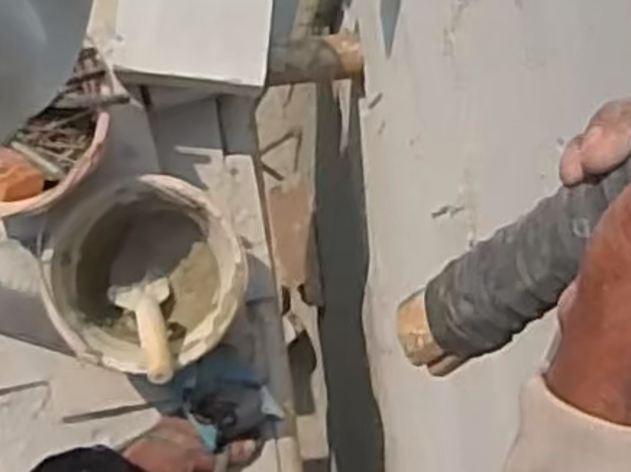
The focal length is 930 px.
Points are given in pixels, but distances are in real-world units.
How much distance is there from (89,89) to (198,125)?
0.586 ft

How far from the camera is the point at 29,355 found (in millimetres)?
1306

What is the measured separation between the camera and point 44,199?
3.601 ft

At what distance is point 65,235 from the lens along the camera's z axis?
1.195 m

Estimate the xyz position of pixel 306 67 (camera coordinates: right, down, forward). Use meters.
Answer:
(-0.015, -0.271, 1.476)

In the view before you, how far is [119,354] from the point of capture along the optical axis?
1203 mm

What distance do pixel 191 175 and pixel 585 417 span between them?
3.587ft

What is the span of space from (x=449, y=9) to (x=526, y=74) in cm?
22.3

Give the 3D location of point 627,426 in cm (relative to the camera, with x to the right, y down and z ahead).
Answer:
(9.9, 6.0, 29.7)

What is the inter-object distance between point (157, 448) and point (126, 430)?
62 mm

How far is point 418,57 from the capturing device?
108.3 cm

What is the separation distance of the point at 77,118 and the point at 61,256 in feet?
0.626

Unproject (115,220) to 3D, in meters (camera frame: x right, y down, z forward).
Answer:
(-0.272, -0.021, 1.259)

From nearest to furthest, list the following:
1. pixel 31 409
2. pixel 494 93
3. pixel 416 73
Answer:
pixel 494 93
pixel 416 73
pixel 31 409

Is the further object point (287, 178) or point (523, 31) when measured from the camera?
point (287, 178)

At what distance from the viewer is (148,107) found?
1301 mm

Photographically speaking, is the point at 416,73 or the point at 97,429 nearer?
the point at 416,73

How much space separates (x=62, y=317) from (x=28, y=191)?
0.538 feet

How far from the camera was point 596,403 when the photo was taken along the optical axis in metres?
0.298

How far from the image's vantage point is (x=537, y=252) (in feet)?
1.110

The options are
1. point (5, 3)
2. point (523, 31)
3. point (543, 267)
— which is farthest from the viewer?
point (523, 31)

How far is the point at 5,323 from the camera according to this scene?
1.293 metres

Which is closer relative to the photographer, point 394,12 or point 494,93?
point 494,93
